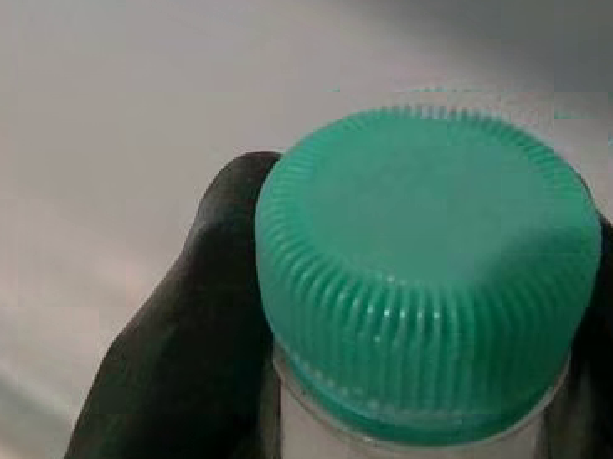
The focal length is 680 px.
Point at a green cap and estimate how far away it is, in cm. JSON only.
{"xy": [427, 238], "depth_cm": 6.3}
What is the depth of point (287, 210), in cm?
6.5
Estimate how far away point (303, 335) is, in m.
0.061
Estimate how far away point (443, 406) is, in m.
0.061
